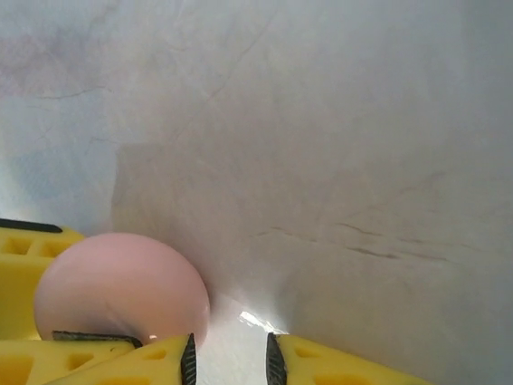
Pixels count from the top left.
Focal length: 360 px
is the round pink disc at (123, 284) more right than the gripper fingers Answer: no
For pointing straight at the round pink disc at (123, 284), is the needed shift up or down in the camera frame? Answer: up
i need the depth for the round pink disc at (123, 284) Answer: ~8.9 cm
